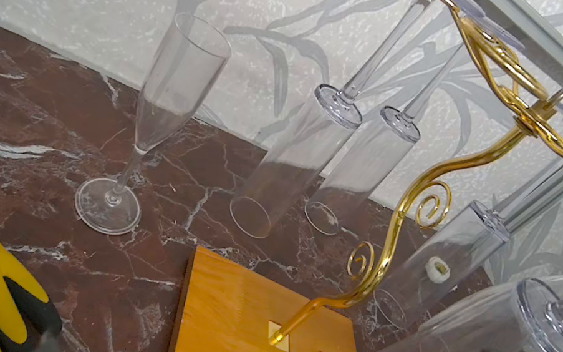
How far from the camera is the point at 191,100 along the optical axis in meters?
0.349

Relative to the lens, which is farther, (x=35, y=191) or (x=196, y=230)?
(x=196, y=230)

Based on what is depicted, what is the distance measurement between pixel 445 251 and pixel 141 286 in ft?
0.969

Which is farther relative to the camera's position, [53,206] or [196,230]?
[196,230]

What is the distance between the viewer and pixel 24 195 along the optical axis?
0.385 metres

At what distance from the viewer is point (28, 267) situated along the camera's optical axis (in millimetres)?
349

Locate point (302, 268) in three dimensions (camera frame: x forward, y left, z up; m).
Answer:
(0.564, -0.026, -0.111)

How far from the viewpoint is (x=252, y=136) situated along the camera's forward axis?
2.407 ft

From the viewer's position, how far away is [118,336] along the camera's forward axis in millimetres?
362

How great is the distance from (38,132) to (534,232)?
0.965 m

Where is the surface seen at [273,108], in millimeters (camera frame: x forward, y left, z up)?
(703, 15, 109)

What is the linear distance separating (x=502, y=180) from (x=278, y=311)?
2.168 ft

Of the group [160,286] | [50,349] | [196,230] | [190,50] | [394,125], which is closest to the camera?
[50,349]

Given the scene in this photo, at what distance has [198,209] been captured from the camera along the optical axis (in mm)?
517

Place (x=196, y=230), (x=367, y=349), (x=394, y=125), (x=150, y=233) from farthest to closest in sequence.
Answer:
(x=367, y=349) > (x=196, y=230) > (x=150, y=233) > (x=394, y=125)

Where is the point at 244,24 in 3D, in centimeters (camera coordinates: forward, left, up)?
(59.9, 5.6, 21.1)

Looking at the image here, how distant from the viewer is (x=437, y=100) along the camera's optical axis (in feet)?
2.471

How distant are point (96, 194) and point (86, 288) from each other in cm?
10.0

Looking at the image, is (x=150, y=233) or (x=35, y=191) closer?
(x=35, y=191)

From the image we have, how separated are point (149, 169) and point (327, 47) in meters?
0.327

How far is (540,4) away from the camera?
2.155 feet

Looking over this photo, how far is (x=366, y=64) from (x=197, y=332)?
439mm

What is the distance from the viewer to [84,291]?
1.201ft
